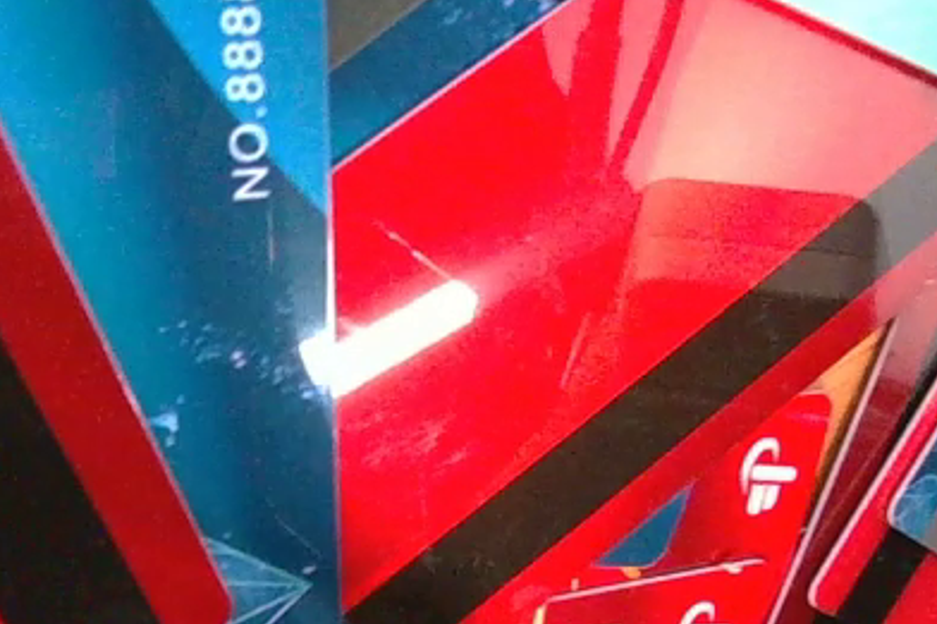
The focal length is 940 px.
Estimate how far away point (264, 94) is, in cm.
6.8
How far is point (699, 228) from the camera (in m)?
0.092
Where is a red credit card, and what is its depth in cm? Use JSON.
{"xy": [883, 582], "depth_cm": 12.9}
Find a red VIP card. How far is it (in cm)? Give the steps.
Location: (644, 233)
Opposite edges: (343, 464), (853, 46)
Apparent size = √((853 - 343)² + (464 - 46)²) = 659 px
Real size ≈ 6.4 cm
Depth = focal length × real size / apparent size = 940 × 6.4 / 659 = 9.1 cm
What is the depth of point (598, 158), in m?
0.083
